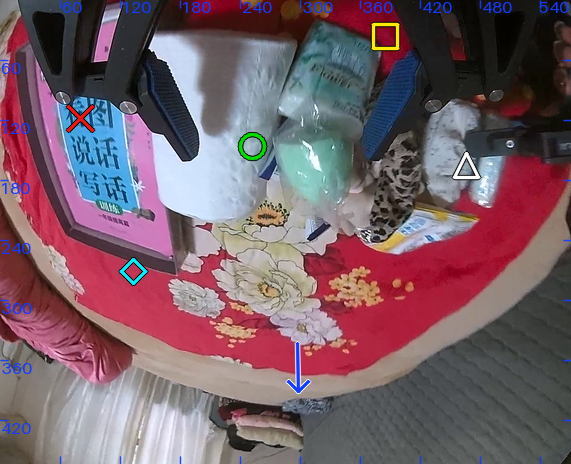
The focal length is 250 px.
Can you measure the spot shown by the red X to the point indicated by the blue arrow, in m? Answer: About 1.187 m
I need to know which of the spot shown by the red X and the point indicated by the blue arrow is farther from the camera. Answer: The point indicated by the blue arrow
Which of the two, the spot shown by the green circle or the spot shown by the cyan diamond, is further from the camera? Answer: The spot shown by the cyan diamond
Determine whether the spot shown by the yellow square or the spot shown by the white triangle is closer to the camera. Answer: The spot shown by the yellow square
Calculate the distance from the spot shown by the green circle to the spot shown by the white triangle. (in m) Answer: About 0.165 m
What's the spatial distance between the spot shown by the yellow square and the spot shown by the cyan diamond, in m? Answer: About 0.490 m
